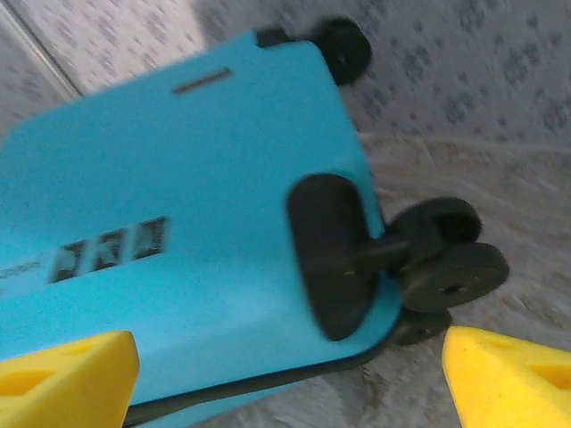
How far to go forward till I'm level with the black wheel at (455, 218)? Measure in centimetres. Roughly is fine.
10
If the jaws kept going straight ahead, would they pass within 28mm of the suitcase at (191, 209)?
No.
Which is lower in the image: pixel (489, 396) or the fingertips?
Pixel (489, 396).
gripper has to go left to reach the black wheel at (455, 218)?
No.
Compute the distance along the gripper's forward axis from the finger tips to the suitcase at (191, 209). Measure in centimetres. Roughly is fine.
12
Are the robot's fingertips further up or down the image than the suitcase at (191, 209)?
Down.
